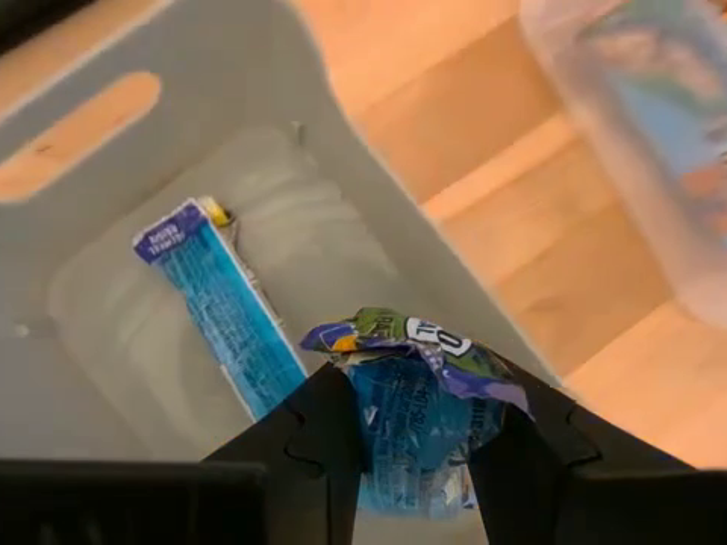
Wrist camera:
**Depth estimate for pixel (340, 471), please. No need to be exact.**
It's 70 mm away.

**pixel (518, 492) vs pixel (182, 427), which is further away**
Pixel (182, 427) is further.

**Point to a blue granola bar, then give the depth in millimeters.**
(408, 397), 84 mm

